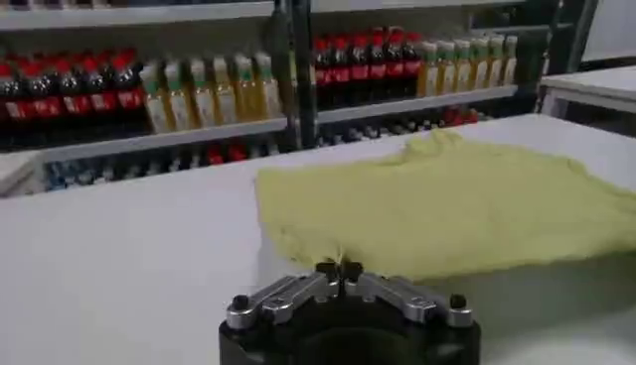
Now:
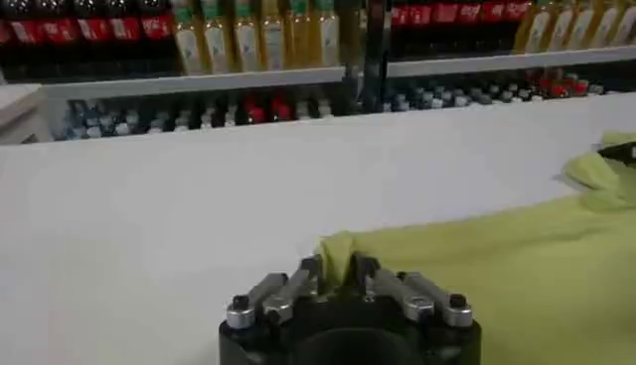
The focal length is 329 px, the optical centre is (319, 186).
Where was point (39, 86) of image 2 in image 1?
[36, 153]
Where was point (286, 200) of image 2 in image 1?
[232, 206]
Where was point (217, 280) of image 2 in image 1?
[191, 246]
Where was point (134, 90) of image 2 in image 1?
[111, 150]
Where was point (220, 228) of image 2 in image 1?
[191, 224]
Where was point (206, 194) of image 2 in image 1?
[181, 208]
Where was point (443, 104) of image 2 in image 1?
[371, 140]
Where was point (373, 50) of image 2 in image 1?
[305, 102]
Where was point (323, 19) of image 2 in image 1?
[265, 83]
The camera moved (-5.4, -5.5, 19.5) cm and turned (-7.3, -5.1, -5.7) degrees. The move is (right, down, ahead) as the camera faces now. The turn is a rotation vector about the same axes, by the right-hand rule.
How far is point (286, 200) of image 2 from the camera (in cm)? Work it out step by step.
Same point in image 1: (232, 206)
Lens distortion: small
With the camera's turn undone = (232, 206) rotated by (7.3, 5.1, 5.7) degrees = (263, 157)
Parallax in y = 157 - 200 = -43 px
Pixels from centre = 157 - 186 = -29 px
Depth = (focal length * move down - pixels from centre * move ahead) / parallax = (329 * (-5.5) - (-29) * 19.5) / (-43) = (-1809.5 - (-565.5)) / (-43) = -1244 / (-43) = 28.9 cm
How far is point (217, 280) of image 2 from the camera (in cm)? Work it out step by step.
Same point in image 1: (191, 246)
Lens distortion: small
With the camera's turn undone = (191, 246) rotated by (7.3, 5.1, 5.7) degrees = (222, 191)
Parallax in y = 191 - 280 = -89 px
Pixels from centre = 191 - 186 = 5 px
Depth = (focal length * move down - pixels from centre * move ahead) / parallax = (329 * (-5.5) - 5 * 19.5) / (-89) = (-1809.5 - 97.5) / (-89) = -1907 / (-89) = 21.4 cm
